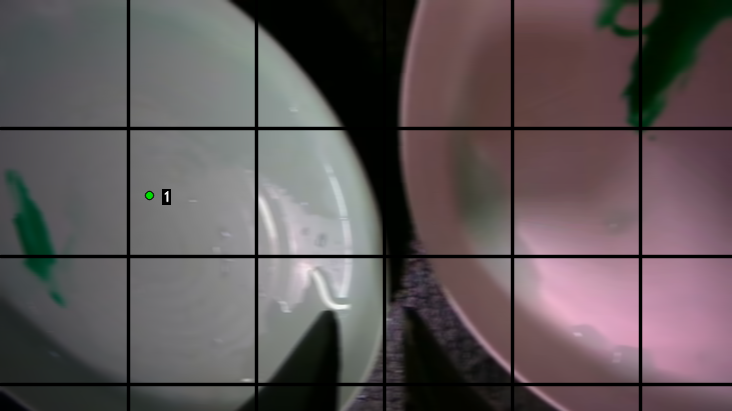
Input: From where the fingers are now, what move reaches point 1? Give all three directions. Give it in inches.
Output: Getting the fingertips onto point 1 requires moving 3.0 inches left, 0.8 inches up and 1.9 inches forward.
